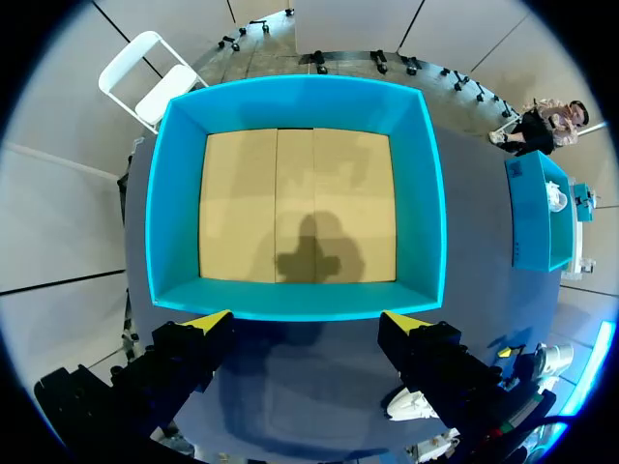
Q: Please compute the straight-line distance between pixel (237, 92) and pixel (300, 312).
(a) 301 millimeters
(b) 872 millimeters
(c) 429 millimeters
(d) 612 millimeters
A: a
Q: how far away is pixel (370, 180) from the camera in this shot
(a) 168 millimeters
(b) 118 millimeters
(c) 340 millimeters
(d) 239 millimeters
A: c
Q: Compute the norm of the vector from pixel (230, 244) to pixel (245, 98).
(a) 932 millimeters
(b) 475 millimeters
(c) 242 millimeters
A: c
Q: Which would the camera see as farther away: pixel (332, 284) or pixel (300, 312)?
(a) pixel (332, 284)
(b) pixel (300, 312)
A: a
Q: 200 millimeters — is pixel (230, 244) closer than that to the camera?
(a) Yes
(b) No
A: b
